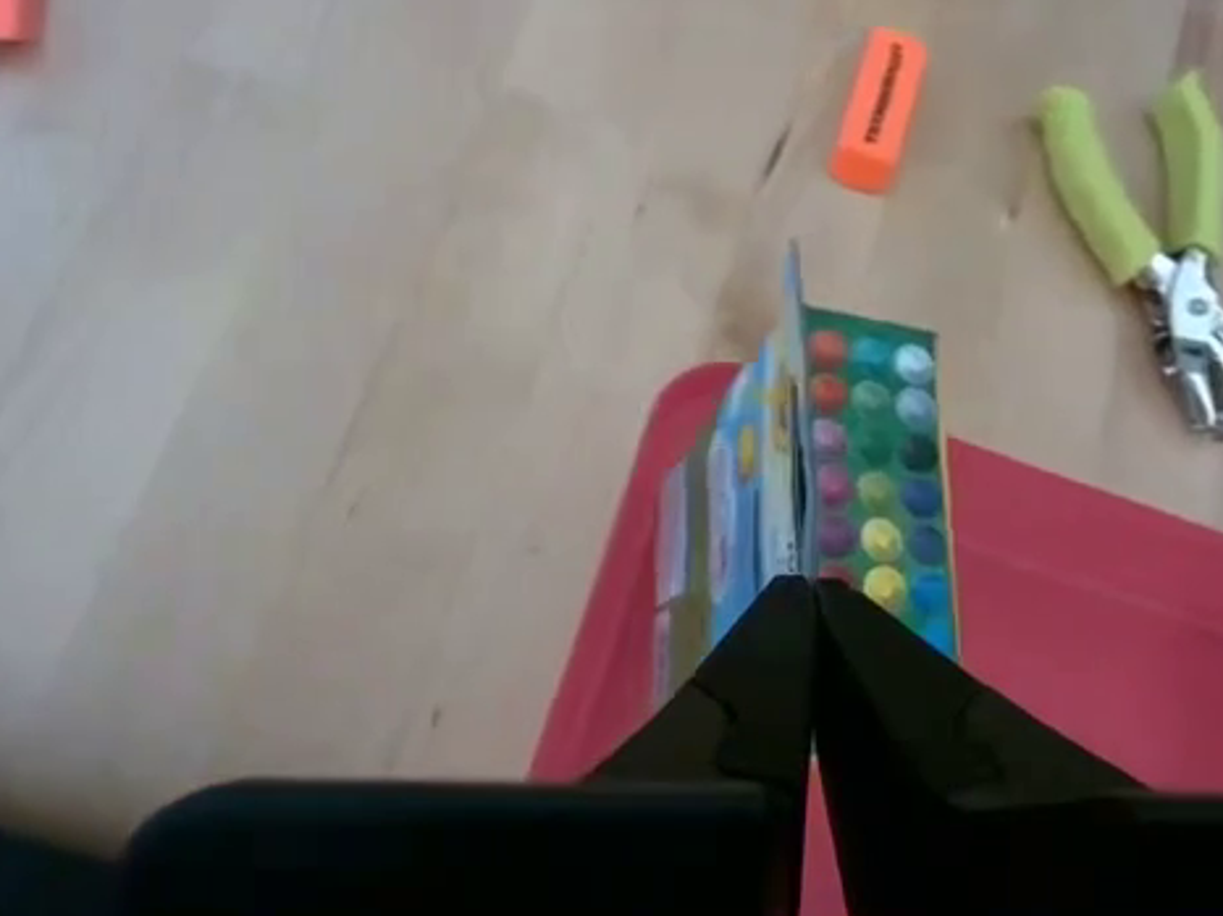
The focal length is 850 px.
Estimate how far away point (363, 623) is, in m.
0.248
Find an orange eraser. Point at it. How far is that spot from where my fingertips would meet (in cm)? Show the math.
Where the fingertips would meet: at (803, 614), depth ≈ 11.0 cm
Orange eraser: at (893, 53), depth ≈ 30.1 cm
Forward = object depth − fingertip depth = 30.1 − 11.0 = 19.1 cm
Right of the fingertips ≈ 5.0 cm
Down from the fingertips ≈ -16.6 cm
Distance = √(forward² + right² + down²) = √(19.1² + 5.0² + (-16.6)²) = 25.8 cm
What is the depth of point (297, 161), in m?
0.272
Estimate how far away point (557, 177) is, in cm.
28.4
